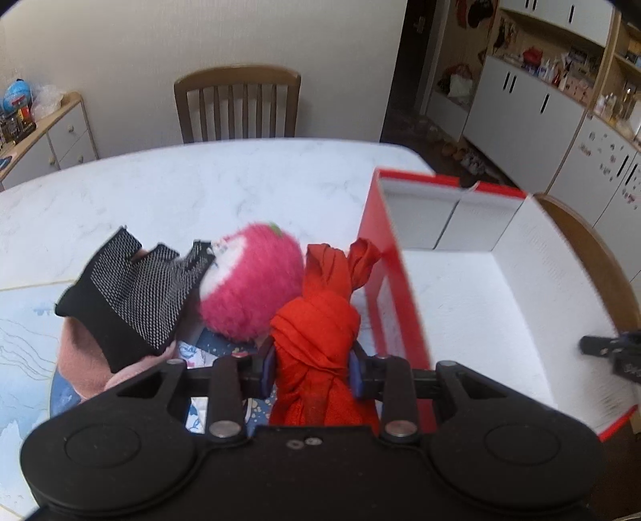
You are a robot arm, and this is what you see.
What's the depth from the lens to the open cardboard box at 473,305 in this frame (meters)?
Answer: Around 0.31 meters
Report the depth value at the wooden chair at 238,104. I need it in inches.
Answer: Around 38 inches
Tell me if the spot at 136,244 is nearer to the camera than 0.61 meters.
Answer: Yes
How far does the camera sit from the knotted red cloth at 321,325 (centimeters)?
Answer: Around 14 centimeters
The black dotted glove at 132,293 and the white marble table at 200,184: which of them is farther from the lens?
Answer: The white marble table
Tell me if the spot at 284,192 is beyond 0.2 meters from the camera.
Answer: Yes
